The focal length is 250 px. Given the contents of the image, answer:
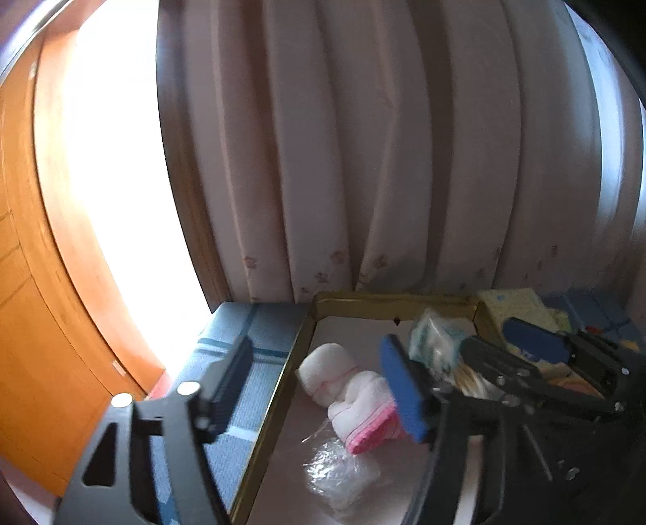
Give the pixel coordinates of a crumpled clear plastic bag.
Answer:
(337,473)

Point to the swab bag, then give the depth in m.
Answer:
(437, 343), 0.172 m

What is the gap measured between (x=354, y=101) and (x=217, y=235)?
260 millimetres

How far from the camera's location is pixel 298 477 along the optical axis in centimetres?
13.9

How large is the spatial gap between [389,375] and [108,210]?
0.907m

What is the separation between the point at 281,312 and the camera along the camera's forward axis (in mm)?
325

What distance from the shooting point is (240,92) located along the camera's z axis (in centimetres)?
17.6

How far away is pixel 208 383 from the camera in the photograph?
7.4 centimetres

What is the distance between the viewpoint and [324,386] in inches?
6.95

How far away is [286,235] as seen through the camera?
27.4 centimetres

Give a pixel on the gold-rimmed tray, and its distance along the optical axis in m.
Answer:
(387, 300), 0.274 m

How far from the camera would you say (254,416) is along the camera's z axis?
7.82 inches

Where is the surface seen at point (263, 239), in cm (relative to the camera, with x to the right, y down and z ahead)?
(-6.0, -4.3, 27.9)

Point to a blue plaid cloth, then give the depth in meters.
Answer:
(266,381), 0.234 meters

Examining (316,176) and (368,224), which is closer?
(316,176)

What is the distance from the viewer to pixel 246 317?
0.324 m

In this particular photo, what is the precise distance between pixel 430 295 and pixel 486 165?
0.534 feet

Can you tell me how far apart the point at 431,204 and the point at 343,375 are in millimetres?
201

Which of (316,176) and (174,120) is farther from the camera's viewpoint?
(174,120)

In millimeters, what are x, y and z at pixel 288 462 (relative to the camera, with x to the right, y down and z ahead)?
(-21, 144, 151)

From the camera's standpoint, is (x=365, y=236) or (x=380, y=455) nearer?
(x=380, y=455)
